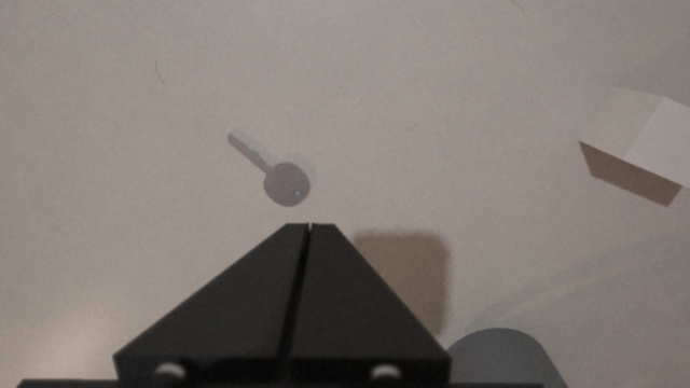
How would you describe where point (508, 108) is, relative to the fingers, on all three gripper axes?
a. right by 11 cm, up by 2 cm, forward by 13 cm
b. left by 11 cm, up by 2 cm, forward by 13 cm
a
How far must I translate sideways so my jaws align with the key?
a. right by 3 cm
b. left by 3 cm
b
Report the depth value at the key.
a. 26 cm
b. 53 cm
a
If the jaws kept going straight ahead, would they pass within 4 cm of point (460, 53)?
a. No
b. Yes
a
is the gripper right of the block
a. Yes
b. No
b
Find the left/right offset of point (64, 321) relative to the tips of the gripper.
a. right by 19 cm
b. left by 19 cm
b
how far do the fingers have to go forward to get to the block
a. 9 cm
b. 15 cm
a
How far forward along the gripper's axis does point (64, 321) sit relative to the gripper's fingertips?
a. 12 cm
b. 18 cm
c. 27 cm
a
